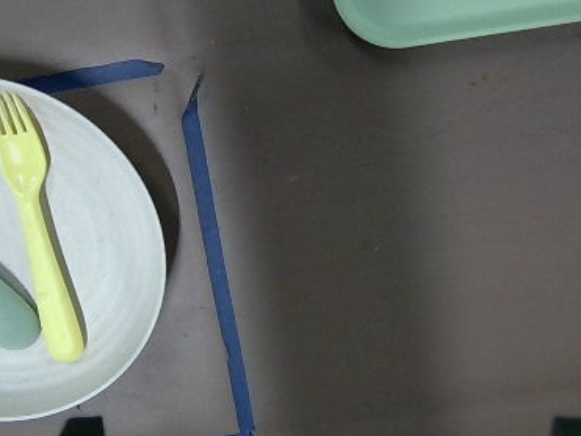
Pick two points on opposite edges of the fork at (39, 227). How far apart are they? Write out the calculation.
Real size ≈ 16.0 cm
Endpoints: (6, 93), (72, 359)
Size in pixels = sqrt((72 - 6)^2 + (359 - 93)^2) = 274 px
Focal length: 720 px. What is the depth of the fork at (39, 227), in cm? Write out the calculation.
Distance from the camera = focal length * real size / size in pixels = 720 * 16.0 / 274 = 42.0 cm
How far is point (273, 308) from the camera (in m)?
0.44
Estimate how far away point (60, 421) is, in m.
0.47
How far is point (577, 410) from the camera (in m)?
0.46
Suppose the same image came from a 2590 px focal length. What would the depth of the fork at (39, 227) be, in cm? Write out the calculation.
Distance from the camera = focal length * real size / size in pixels = 2590 * 16.0 / 274 = 151.2 cm
